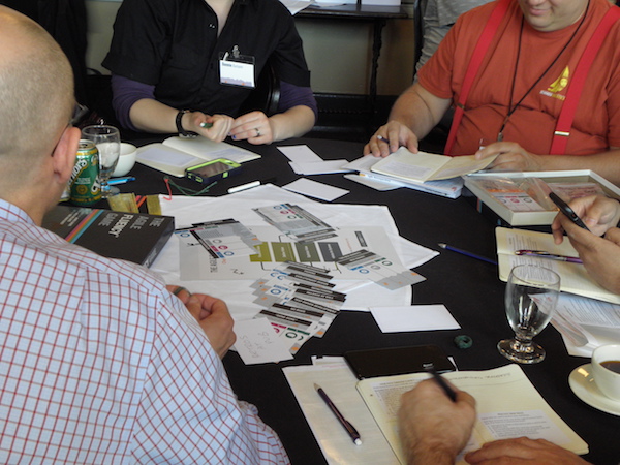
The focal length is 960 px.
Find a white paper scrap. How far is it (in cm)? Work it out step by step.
Pixel: (413, 318)
Opposite edges: (372, 315), (456, 320)
Apparent size = sqrt((456 - 372)^2 + (320 - 315)^2) = 84 px
Real size: about 11.5 cm
Depth = focal length * real size / apparent size = 960 * 11.5 / 84 = 131.4 cm
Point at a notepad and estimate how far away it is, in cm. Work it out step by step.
Pixel: (428, 165)
Opposite edges: (372, 166), (490, 163)
Apparent size = sqrt((490 - 372)^2 + (166 - 163)^2) = 118 px
Real size: about 22.7 cm
Depth = focal length * real size / apparent size = 960 * 22.7 / 118 = 184.7 cm
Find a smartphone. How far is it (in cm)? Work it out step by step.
Pixel: (398, 361)
Opposite edges: (348, 363), (448, 359)
Apparent size = sqrt((448 - 348)^2 + (363 - 359)^2) = 100 px
Real size: about 12.8 cm
Depth = focal length * real size / apparent size = 960 * 12.8 / 100 = 122.9 cm
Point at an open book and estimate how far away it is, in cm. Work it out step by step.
Pixel: (492, 407)
Opposite edges: (360, 393), (587, 444)
Apparent size = sqrt((587 - 360)^2 + (444 - 393)^2) = 233 px
Real size: about 28.2 cm
Depth = focal length * real size / apparent size = 960 * 28.2 / 233 = 116.2 cm
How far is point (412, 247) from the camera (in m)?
1.522
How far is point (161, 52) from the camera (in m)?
2.166
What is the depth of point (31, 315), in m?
0.929
